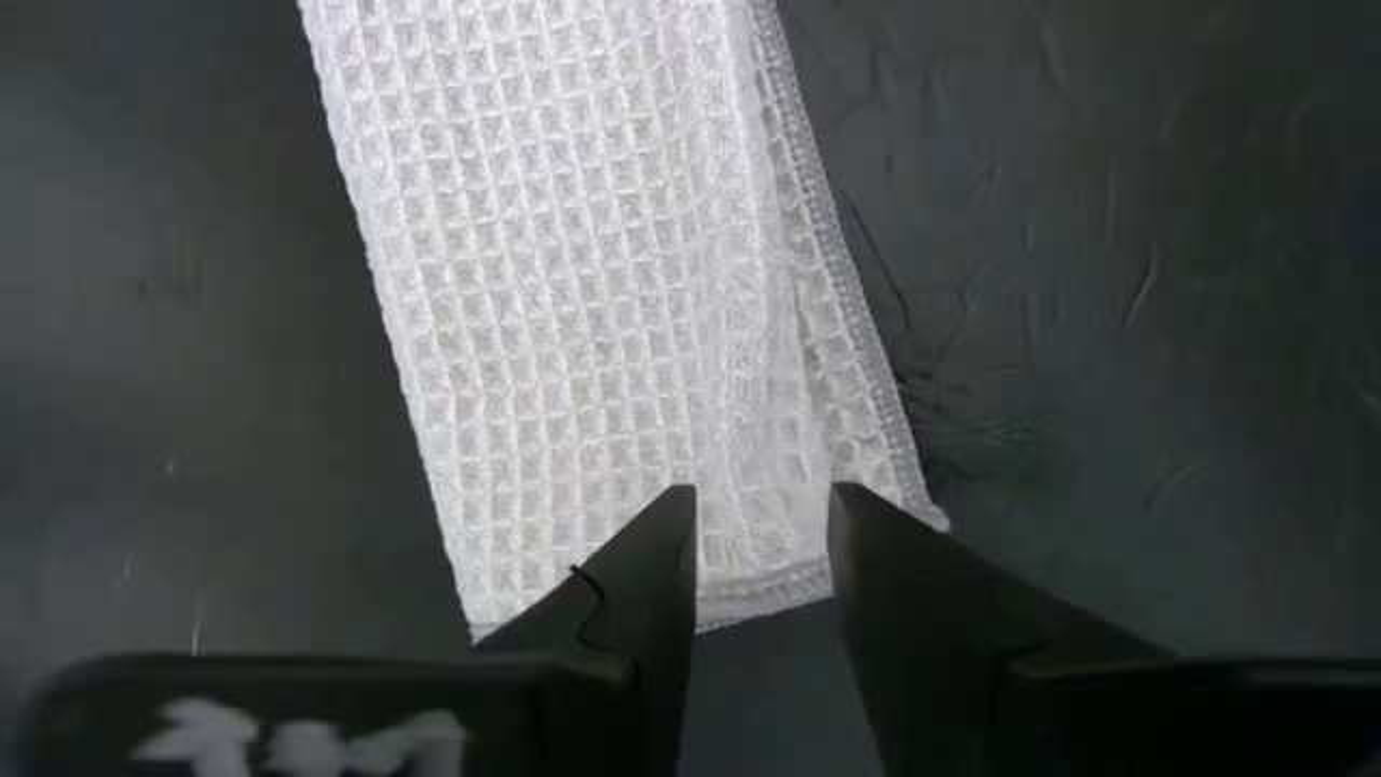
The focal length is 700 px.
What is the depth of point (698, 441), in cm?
15.5
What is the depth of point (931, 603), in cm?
6.9
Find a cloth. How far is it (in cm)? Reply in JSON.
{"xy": [631, 324], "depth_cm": 15.9}
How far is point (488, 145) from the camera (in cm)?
16.1
